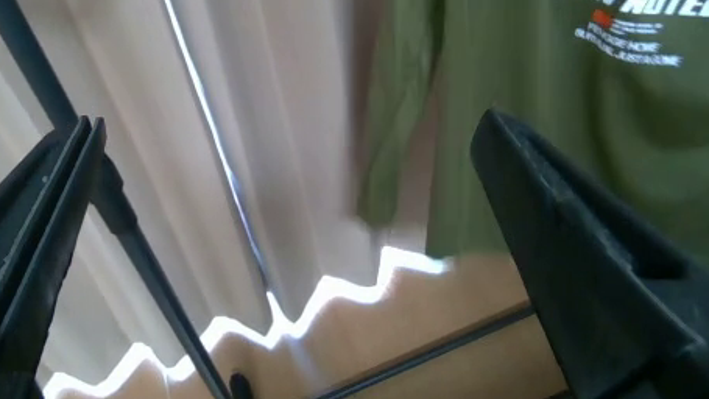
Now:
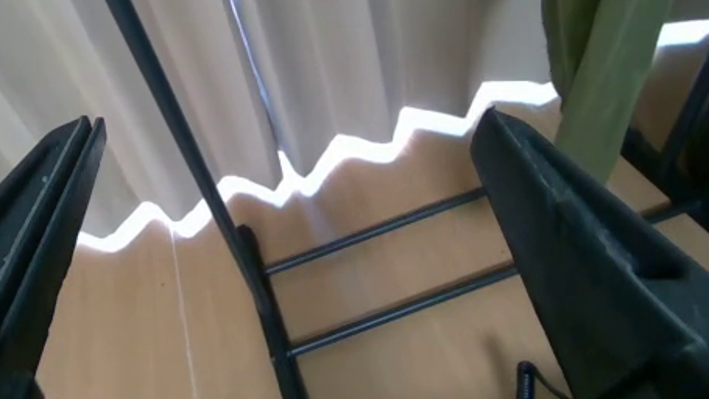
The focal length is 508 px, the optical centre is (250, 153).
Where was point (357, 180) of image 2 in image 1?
[344, 321]
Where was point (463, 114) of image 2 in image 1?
[439, 257]
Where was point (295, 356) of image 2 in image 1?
out of view
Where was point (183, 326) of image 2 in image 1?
out of view
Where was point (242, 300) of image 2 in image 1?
out of view
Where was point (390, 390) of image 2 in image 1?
out of view
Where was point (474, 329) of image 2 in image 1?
out of view
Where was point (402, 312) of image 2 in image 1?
out of view
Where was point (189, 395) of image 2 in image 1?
out of view
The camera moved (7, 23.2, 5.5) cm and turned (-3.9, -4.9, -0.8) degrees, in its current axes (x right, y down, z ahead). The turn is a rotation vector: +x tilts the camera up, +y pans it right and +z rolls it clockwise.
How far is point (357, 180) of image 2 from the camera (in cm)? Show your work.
Same point in image 1: (344, 321)
Lens distortion: small
With the camera's turn undone = (344, 321) rotated by (3.9, 4.9, 0.8) degrees = (385, 288)
Parallax in y = 288 - 180 = 108 px
Pixels from centre = 288 - 153 = 135 px
Depth = (focal length × move down - pixels from centre × move ahead) / parallax = (508 × 23.2 - 135 × 5.5) / 108 = (11785.6 - 742.5) / 108 = 11043.1 / 108 = 102.3 cm
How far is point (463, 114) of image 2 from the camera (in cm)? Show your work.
Same point in image 1: (439, 257)
Lens distortion: small
With the camera's turn undone = (439, 257) rotated by (3.9, 4.9, 0.8) degrees = (486, 227)
Parallax in y = 227 - 114 = 113 px
Pixels from centre = 227 - 153 = 74 px
Depth = (focal length × move down - pixels from centre × move ahead) / parallax = (508 × 23.2 - 74 × 5.5) / 113 = (11785.6 - 407) / 113 = 11378.6 / 113 = 100.7 cm
